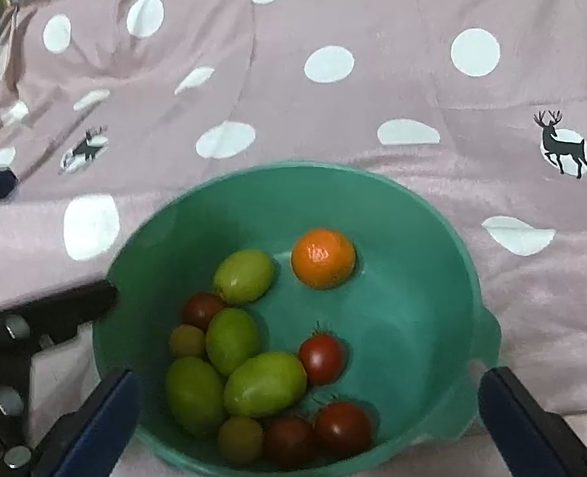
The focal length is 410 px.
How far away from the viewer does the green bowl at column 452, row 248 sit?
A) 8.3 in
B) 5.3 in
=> A)
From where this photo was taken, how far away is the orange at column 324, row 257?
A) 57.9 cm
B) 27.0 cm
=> B)
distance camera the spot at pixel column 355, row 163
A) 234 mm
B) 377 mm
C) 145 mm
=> B)
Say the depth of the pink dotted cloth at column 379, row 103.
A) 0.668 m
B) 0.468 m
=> B)
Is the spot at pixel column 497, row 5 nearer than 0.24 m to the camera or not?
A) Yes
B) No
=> B)
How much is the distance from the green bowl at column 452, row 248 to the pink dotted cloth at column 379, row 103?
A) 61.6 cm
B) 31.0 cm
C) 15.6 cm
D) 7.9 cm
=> B)
